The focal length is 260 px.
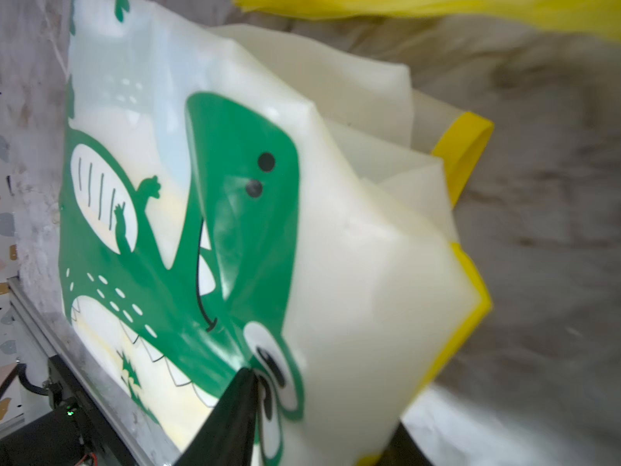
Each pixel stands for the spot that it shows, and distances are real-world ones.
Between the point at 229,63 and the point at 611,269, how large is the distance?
4.65 inches

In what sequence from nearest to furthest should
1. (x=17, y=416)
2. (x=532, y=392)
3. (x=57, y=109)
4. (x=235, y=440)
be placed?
(x=235, y=440) → (x=532, y=392) → (x=57, y=109) → (x=17, y=416)

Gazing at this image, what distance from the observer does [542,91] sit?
7.8 centimetres

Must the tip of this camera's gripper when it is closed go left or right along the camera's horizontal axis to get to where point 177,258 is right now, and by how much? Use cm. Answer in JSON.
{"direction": "left", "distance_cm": 5.1}

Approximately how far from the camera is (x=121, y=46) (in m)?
0.10

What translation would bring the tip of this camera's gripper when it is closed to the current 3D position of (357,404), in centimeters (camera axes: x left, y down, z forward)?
(-1.2, -1.6, -4.0)

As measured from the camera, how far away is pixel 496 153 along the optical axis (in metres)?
0.09

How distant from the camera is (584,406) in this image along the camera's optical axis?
8.2 cm

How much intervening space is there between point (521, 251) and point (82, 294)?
0.23 meters

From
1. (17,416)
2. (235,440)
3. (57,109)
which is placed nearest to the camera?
(235,440)

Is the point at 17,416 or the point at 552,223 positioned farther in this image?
the point at 17,416

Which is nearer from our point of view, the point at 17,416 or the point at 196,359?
the point at 196,359

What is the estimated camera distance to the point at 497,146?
0.09 metres

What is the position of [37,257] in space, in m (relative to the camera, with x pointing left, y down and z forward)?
(0.369, 0.031, 0.343)

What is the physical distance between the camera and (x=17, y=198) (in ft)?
1.18

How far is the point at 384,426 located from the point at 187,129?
0.297ft

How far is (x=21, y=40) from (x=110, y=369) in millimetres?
357

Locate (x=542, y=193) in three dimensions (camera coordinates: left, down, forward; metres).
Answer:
(-0.071, -0.011, 0.081)

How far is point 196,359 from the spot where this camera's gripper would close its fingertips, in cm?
4.8

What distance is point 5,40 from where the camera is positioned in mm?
304

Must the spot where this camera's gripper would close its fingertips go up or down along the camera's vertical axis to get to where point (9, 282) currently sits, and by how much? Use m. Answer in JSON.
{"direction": "down", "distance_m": 0.029}

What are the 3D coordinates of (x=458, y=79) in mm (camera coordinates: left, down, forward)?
(-49, -47, 87)

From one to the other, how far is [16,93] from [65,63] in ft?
0.51

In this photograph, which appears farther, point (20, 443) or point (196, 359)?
point (20, 443)

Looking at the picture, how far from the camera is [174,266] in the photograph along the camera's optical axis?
105mm

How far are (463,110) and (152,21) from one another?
11.0 centimetres

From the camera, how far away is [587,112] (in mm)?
74
